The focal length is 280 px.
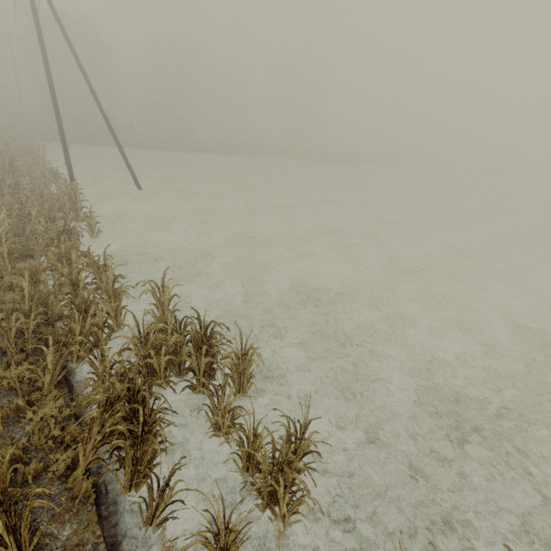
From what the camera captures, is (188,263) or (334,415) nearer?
(334,415)

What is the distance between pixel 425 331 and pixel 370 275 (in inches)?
146

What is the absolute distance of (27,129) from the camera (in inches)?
1362

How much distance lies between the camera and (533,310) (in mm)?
10883

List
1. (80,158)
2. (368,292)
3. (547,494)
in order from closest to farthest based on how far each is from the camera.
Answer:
(547,494) → (368,292) → (80,158)

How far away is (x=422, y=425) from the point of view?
232 inches

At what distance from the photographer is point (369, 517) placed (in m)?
4.36

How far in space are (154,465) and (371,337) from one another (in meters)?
6.39

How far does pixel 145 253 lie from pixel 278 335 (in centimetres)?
721

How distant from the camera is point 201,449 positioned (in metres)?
4.99

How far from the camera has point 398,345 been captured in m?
8.16

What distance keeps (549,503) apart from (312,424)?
4.23 m

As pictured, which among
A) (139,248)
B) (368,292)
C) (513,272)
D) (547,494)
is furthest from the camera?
(513,272)

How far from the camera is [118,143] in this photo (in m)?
17.4

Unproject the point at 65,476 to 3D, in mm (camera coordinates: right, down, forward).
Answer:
(-3122, 2981, 4086)

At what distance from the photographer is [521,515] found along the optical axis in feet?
15.2

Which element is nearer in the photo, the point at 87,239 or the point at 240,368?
the point at 240,368

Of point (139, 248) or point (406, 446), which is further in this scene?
point (139, 248)

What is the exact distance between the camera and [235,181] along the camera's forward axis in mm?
26969
